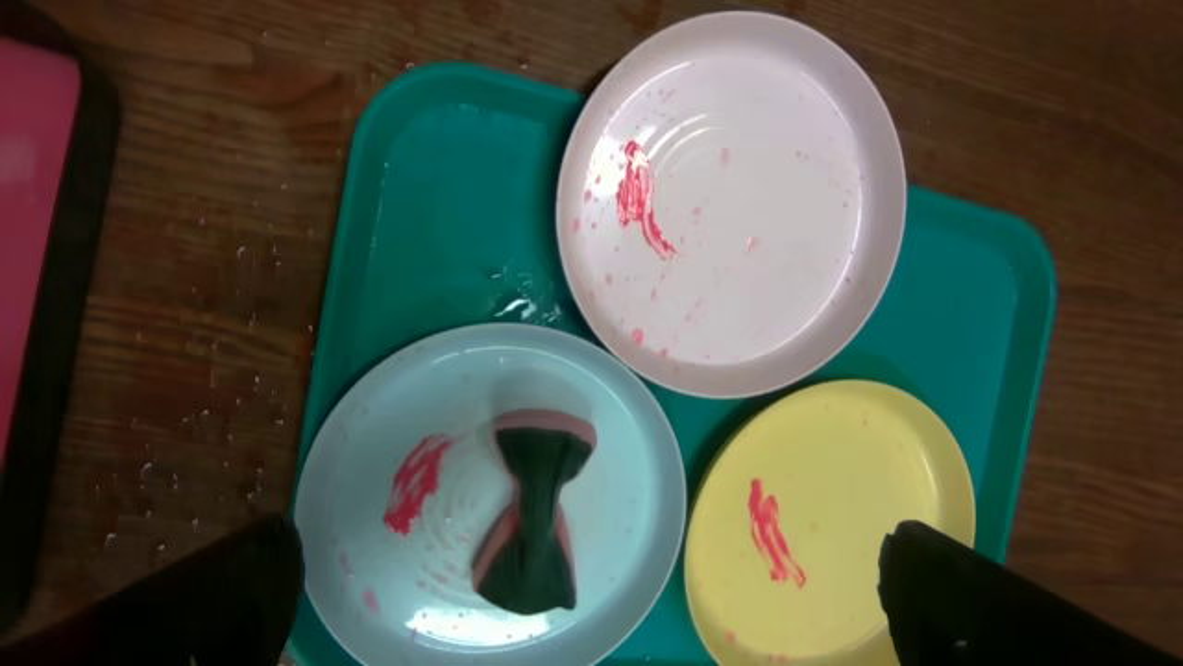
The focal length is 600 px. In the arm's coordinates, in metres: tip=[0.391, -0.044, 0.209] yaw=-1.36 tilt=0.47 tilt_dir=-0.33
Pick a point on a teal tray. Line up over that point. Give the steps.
Teal tray: at (446, 252)
Going straight down, the gripper lands at: (483, 378)
Gap right in the picture ≈ -0.018 m
Gap up in the picture ≈ 0.061 m
Picture right, in the arm's axes = (cos(yaw), sin(yaw)) = (cos(-1.36), sin(-1.36)) = (0.209, -0.978)
Picture up, in the arm's axes = (-sin(yaw), cos(yaw)) = (0.978, 0.209)
Move = gap right × picture right + gap up × picture up = -0.018 × (0.209, -0.978) + 0.061 × (0.978, 0.209) = (0.056, 0.030) m
Target = tip + move = (0.391, -0.044) + (0.056, 0.030) = (0.447, -0.014) m
Distance to move = √(0.056² + 0.030²) = 0.064 m
Lined up before moving (within 0.02 m)? 0.064 ≥ 0.02, so no
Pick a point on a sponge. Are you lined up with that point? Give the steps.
Sponge: at (524, 579)
Going straight down, the gripper lands at: (483, 378)
Gap right in the picture ≈ 0.017 m
Gap up in the picture ≈ -0.093 m
Picture right, in the arm's axes = (cos(yaw), sin(yaw)) = (cos(-1.36), sin(-1.36)) = (0.209, -0.978)
Picture up, in the arm's axes = (-sin(yaw), cos(yaw)) = (0.978, 0.209)
Move = gap right × picture right + gap up × picture up = 0.017 × (0.209, -0.978) + (-0.093) × (0.978, 0.209) = (-0.087, -0.036) m
Target = tip + move = (0.391, -0.044) + (-0.087, -0.036) = (0.304, -0.080) m
Distance to move = √((-0.087)² + (-0.036)²) = 0.094 m
Lined up (within 0.02 m)? 0.094 ≥ 0.02, so no
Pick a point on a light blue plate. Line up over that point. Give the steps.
Light blue plate: at (400, 607)
Going straight down, the gripper lands at: (483, 378)
Gap right in the picture ≈ -0.040 m
Gap up in the picture ≈ -0.115 m
Picture right, in the arm's axes = (cos(yaw), sin(yaw)) = (cos(-1.36), sin(-1.36)) = (0.209, -0.978)
Picture up, in the arm's axes = (-sin(yaw), cos(yaw)) = (0.978, 0.209)
Move = gap right × picture right + gap up × picture up = -0.040 × (0.209, -0.978) + (-0.115) × (0.978, 0.209) = (-0.121, 0.015) m
Target = tip + move = (0.391, -0.044) + (-0.121, 0.015) = (0.270, -0.029) m
Distance to move = √((-0.121)² + 0.015²) = 0.122 m
Lined up before moving (within 0.02 m)? 0.122 ≥ 0.02, so no
